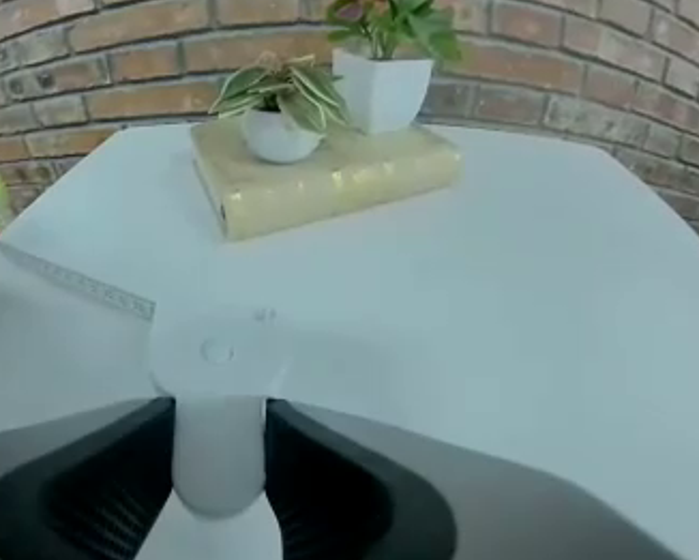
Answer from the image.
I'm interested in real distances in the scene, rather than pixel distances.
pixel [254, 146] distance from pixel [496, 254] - 20 cm
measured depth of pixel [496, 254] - 26 cm
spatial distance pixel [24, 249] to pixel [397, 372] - 31 cm
